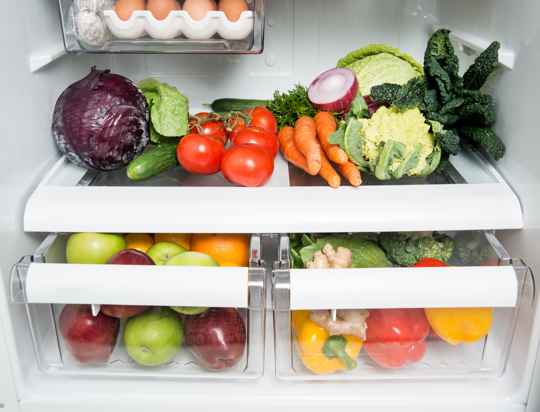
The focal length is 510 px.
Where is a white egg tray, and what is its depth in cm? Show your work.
Pixel: (179, 25)
Endpoints: (107, 25), (252, 26)
Size in the image = sqrt((252 - 107)^2 + (26 - 25)^2) = 145 px
Physical size: about 20.8 cm
Distance = focal length * physical size / size in the image = 510 * 20.8 / 145 = 73.2 cm
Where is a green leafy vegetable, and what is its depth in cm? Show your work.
Pixel: (450, 100)
Endpoints: (428, 41), (496, 159)
Size in the image = sqrt((496 - 428)^2 + (159 - 41)^2) = 136 px
Physical size: about 19.2 cm
Distance = focal length * physical size / size in the image = 510 * 19.2 / 136 = 72.0 cm
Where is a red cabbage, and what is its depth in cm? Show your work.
Pixel: (101, 121)
Endpoints: (89, 168), (114, 74)
Size in the image = sqrt((114 - 89)^2 + (168 - 74)^2) = 97 px
Physical size: about 13.7 cm
Distance = focal length * physical size / size in the image = 510 * 13.7 / 97 = 72.0 cm
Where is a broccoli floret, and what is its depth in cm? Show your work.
Pixel: (416, 246)
Endpoints: (380, 244), (453, 247)
Size in the image = sqrt((453 - 380)^2 + (247 - 244)^2) = 73 px
Physical size: about 10.0 cm
Distance = focal length * physical size / size in the image = 510 * 10.0 / 73 = 69.9 cm
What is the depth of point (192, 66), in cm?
96.8
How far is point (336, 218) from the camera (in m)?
0.638
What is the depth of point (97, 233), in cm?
65.8
